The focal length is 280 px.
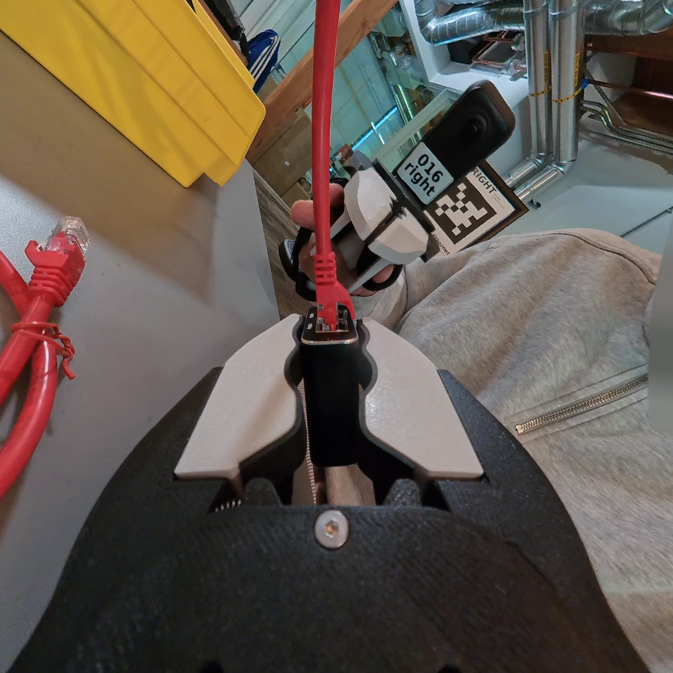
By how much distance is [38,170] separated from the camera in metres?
0.144

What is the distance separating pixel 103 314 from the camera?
129 millimetres

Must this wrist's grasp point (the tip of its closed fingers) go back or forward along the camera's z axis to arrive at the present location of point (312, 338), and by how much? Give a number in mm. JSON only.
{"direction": "back", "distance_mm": 42}

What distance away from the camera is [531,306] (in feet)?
0.979

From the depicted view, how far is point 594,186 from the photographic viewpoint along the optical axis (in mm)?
2422

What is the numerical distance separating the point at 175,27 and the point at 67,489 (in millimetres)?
272

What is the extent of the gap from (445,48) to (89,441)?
4993 mm

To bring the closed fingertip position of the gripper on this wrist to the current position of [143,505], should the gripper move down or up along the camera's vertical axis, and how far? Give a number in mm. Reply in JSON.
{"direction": "down", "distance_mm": 44}

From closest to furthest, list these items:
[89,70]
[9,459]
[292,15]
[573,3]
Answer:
1. [9,459]
2. [89,70]
3. [573,3]
4. [292,15]

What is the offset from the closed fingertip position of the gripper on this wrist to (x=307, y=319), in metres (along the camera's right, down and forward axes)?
(-0.011, 0.002, -0.026)

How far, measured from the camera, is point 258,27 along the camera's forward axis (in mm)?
4312

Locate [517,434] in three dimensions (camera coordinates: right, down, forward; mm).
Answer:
(159, 86, 247)

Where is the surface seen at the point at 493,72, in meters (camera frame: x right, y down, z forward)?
(1.595, -2.688, 2.878)

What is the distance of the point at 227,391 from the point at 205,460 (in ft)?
0.073

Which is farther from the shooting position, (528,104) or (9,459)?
(528,104)

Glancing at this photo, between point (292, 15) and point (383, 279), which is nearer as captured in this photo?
point (383, 279)

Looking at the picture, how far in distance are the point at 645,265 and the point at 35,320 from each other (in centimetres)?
43.5

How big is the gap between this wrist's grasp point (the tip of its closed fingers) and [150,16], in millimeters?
232

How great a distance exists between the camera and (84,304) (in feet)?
0.407

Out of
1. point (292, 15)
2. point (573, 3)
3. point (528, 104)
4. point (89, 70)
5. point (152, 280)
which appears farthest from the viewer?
point (292, 15)

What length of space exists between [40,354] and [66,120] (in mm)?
188

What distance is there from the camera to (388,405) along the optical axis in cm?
7.9

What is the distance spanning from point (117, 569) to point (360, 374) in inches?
3.05

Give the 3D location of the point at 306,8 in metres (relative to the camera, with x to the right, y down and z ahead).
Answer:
(-0.460, -4.982, 4.286)

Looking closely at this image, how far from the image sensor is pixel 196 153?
0.243m

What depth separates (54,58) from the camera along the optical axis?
0.624 feet
